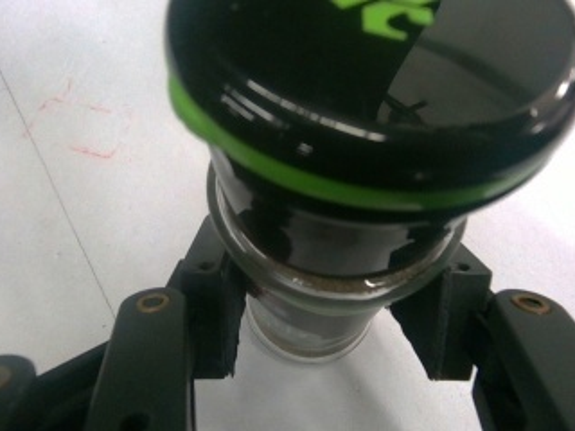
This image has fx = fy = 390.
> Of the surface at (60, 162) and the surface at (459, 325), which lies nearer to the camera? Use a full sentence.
In this photo, of the surface at (60, 162) and the surface at (459, 325), the one closer to the camera is the surface at (459, 325).
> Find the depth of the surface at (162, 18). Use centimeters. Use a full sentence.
The surface at (162, 18) lies at roughly 19.9 cm from the camera.
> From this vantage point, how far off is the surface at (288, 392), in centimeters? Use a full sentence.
The camera sees the surface at (288, 392) at a depth of 12.0 cm.
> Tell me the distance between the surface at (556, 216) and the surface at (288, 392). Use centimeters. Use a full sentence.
The 3D distance between the surface at (556, 216) and the surface at (288, 392) comes to 12.0 cm.
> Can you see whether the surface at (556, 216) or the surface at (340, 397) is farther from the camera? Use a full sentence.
Of the surface at (556, 216) and the surface at (340, 397), the more remote from the camera is the surface at (556, 216).
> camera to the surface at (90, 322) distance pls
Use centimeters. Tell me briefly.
The surface at (90, 322) is at a depth of 12.8 cm.
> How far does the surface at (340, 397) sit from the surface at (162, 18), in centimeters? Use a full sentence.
The surface at (162, 18) and the surface at (340, 397) sit about 19.4 cm from each other.
